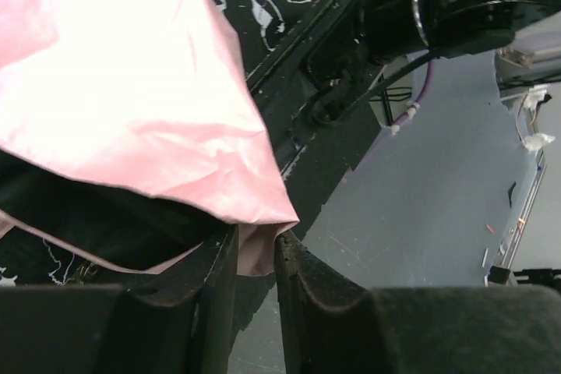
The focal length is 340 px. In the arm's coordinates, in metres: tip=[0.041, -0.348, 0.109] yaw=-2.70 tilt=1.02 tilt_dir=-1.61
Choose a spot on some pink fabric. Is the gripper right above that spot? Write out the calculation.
Pink fabric: at (94, 85)
Where the gripper would land: (254, 230)
Error right in the picture ≈ -0.061 m
Error up in the picture ≈ 0.058 m
Picture right, in the arm's axes = (cos(yaw), sin(yaw)) = (cos(-2.70), sin(-2.70)) = (-0.904, -0.427)
Picture up, in the arm's axes = (-sin(yaw), cos(yaw)) = (0.427, -0.904)
Move = error right × picture right + error up × picture up = -0.061 × (-0.904, -0.427) + 0.058 × (0.427, -0.904) = (0.080, -0.026) m
Target = tip + move = (0.041, -0.348) + (0.080, -0.026) = (0.121, -0.374) m
Distance to move = √(0.080² + (-0.026)²) = 0.084 m
Lined up (within 0.02 m)? 0.084 ≥ 0.02, so no
